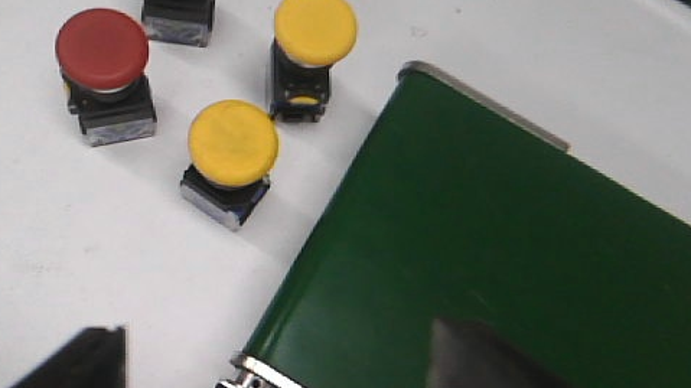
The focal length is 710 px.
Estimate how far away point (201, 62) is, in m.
0.38
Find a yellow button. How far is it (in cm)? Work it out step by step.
Pixel: (315, 22)
Edge pixels: (274, 26), (357, 26)
Apparent size = 357 − 274 = 83 px
Actual size ≈ 3.7 cm
Depth = focal length × actual size / apparent size = 710 × 3.7 / 83 = 31.7 cm
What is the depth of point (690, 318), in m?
0.30
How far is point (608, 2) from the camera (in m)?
0.43
